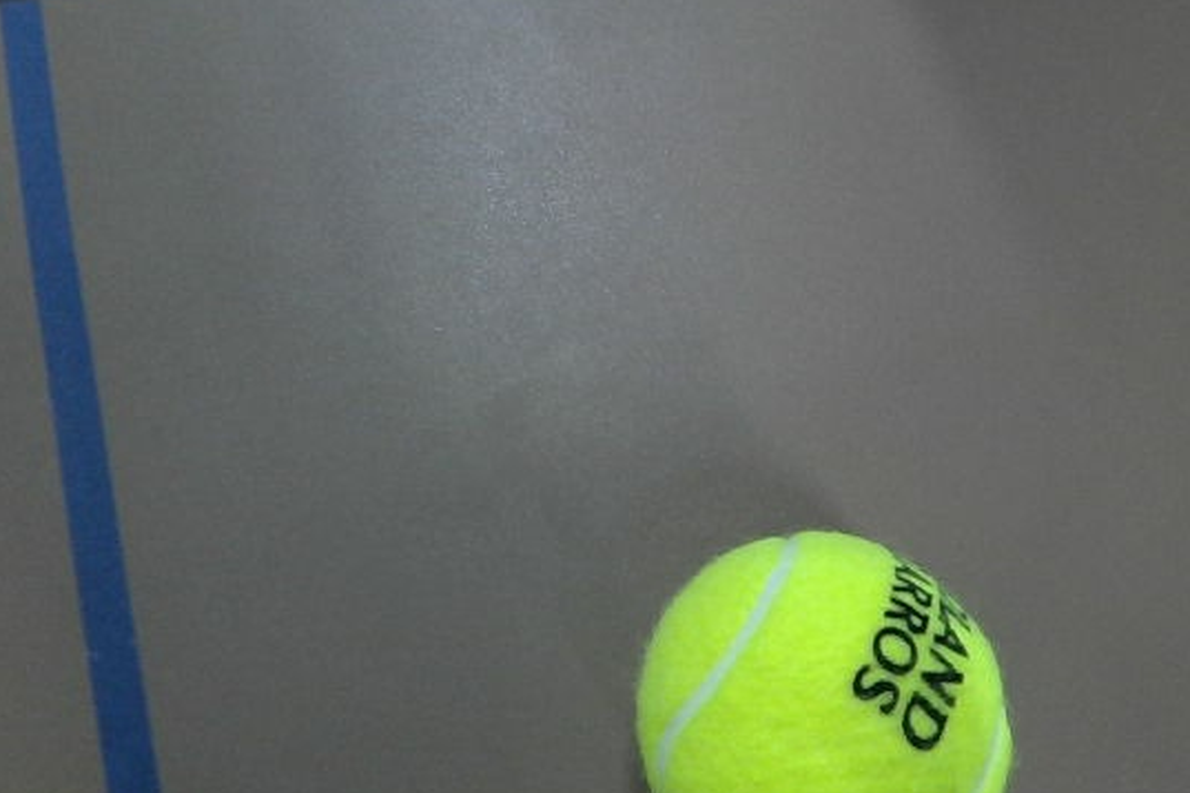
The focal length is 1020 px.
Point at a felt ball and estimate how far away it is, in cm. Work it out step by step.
Position in the image: (821, 698)
Edges: (639, 695), (1002, 695)
Span in pixels = 1002 - 639 = 363 px
True span ≈ 6.5 cm
Distance = focal length × true span / span in pixels = 1020 × 6.5 / 363 = 18.3 cm
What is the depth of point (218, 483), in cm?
22.9
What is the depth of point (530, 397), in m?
0.243
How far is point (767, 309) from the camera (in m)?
0.256
